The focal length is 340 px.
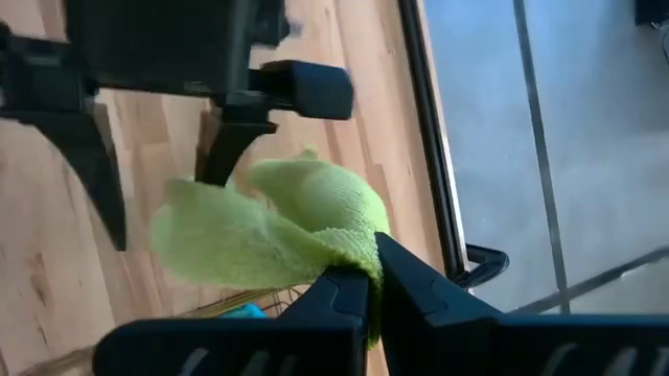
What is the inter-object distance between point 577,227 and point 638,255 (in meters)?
0.582

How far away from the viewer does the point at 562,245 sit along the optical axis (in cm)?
177.7

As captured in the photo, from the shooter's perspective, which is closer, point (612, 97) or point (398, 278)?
point (398, 278)

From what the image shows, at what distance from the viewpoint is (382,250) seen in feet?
0.298

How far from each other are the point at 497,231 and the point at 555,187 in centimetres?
46.7

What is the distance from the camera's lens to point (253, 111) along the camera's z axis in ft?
0.627

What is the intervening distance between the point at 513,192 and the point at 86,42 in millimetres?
1789

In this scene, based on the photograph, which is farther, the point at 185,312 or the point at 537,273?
the point at 537,273

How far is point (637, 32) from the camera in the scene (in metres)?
2.029

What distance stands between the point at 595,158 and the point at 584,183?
0.544ft

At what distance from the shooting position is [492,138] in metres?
1.596

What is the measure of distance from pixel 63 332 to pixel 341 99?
358mm

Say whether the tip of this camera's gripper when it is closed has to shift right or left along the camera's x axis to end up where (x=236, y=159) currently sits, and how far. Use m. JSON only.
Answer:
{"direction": "left", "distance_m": 0.073}

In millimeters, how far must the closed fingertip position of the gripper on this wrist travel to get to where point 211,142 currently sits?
131

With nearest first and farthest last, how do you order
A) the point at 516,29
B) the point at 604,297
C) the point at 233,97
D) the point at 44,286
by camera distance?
the point at 233,97, the point at 44,286, the point at 516,29, the point at 604,297

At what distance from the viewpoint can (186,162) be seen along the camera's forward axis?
1.224 ft

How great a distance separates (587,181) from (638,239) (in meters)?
0.574

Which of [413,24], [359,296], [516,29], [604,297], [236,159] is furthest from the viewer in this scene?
[604,297]

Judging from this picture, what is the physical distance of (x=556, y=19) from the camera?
177.3 cm

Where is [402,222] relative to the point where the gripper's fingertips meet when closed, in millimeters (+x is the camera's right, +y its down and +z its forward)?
(79, 28, 368)

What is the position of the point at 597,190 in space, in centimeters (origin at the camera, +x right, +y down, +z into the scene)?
(144.7, 0.6, 188.7)

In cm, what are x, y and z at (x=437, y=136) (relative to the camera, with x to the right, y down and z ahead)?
(14.1, -7.6, 48.6)

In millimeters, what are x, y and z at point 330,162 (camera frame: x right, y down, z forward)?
(-11, -35, 436)

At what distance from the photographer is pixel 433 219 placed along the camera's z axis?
1.631 feet

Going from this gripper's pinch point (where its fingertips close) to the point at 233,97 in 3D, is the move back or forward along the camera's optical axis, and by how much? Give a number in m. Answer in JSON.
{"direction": "forward", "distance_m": 0.072}

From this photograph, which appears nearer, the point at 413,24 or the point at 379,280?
the point at 379,280

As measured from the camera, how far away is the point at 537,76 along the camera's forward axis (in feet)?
5.626
